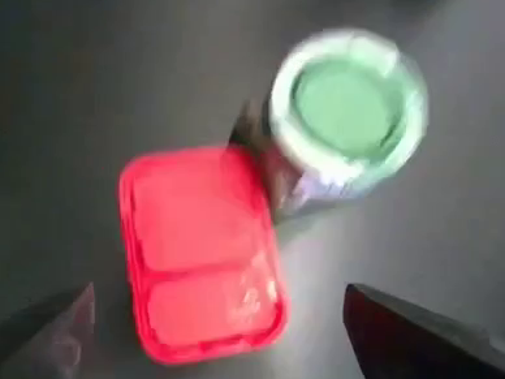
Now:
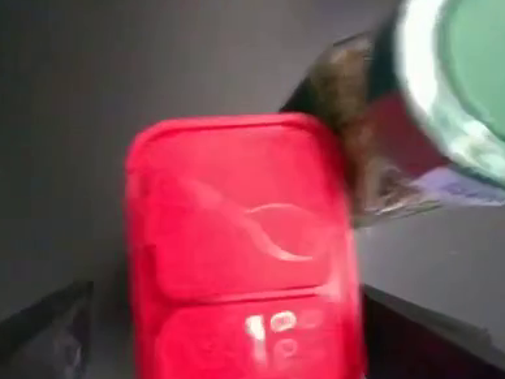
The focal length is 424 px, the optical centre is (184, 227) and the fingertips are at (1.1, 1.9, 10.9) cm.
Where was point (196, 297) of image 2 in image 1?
[170, 269]
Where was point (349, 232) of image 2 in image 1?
[269, 221]
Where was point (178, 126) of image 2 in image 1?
[148, 162]
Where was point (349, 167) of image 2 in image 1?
[265, 180]
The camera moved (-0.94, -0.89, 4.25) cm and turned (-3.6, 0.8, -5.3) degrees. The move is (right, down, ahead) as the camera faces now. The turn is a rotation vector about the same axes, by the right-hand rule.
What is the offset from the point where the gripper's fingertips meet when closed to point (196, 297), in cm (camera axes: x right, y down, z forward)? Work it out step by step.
Same point in image 1: (170, 269)
Lens distortion: small
Without the rotation = (170, 269) rotated by (3.6, -0.8, 5.3) degrees = (162, 241)
Disparity in y = 241 − 297 = -56 px
Pixels from centre = 241 − 227 = 14 px
Depth = (focal length × move down − pixels from centre × move ahead) / disparity = (424 × (-0.89) − 14 × 4.25) / (-56) = (-377.36 − 59.5) / (-56) = -436.86 / (-56) = 7.8 cm
Right of the camera = (x − centre x) × depth / focal length = (196 − 184) × 7.8 / 424 = 0.2 cm
Down from the camera = (y − centre y) × depth / focal length = (297 − 227) × 7.8 / 424 = 1.3 cm
Offset = (right, down, depth) − fingertips = (0.2, 1.3, 7.8) − (1.1, 1.9, 10.9) = (-0.9, -0.6, -3.1) cm
Would the fingertips close on that exact spot? maybe
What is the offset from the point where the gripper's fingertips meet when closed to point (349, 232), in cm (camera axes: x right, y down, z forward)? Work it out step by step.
Same point in image 1: (269, 221)
Lens distortion: small
Without the rotation = (269, 221) rotated by (3.6, -0.8, 5.3) degrees = (264, 202)
Disparity in x = 264 − 349 = -85 px
Pixels from centre = 264 − 184 = 80 px
Depth = (focal length × move right − pixels from centre × move ahead) / disparity = (424 × (-0.94) − 80 × 4.25) / (-85) = (-398.56 − 340) / (-85) = -738.56 / (-85) = 8.7 cm
Right of the camera = (x − centre x) × depth / focal length = (349 − 184) × 8.7 / 424 = 3.4 cm
Down from the camera = (y − centre y) × depth / focal length = (232 − 227) × 8.7 / 424 = 0.1 cm
Offset = (right, down, depth) − fingertips = (3.4, 0.1, 8.7) − (1.1, 1.9, 10.9) = (2.3, -1.8, -2.2) cm
Would the fingertips close on that exact spot? no
